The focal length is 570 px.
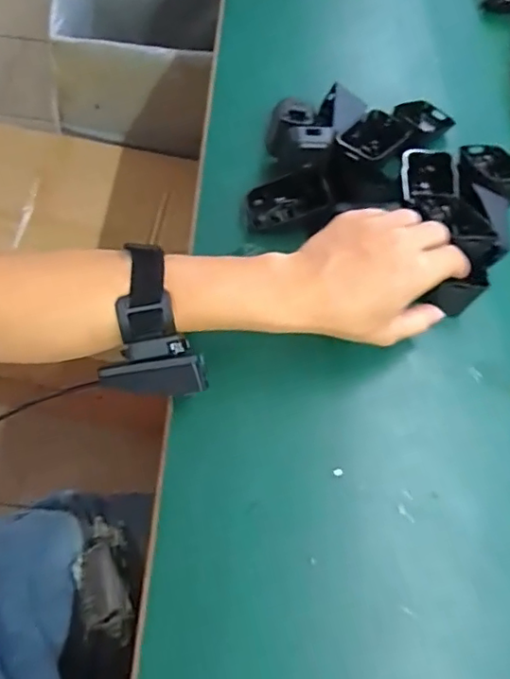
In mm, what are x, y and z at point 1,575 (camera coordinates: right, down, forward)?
(-201, 175, 484)

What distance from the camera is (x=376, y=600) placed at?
394mm

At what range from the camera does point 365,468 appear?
0.423 metres

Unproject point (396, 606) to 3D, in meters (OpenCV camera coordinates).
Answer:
(0.082, 0.150, 0.394)

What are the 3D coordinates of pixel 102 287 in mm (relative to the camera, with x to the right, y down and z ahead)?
(-98, -37, 358)

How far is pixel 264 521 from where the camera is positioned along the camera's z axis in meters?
0.406

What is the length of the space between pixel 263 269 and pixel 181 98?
1.693ft

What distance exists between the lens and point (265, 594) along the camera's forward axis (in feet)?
1.293

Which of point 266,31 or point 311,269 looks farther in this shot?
point 266,31

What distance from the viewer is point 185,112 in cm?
79.3

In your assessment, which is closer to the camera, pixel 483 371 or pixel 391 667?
pixel 391 667

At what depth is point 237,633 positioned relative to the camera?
1.274 ft

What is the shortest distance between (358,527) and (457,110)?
1.523ft

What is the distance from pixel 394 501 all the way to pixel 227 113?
57.5cm

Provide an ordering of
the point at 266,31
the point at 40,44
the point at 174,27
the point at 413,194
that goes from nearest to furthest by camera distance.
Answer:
the point at 413,194 < the point at 266,31 < the point at 174,27 < the point at 40,44

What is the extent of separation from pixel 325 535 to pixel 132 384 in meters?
0.156

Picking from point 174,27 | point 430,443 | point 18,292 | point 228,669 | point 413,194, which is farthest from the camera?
point 174,27

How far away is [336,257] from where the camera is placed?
0.369 m

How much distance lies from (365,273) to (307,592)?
198 mm

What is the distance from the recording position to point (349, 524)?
0.409 metres

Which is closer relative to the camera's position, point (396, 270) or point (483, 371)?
point (396, 270)

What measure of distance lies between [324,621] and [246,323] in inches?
7.08

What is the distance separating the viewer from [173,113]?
0.804 m
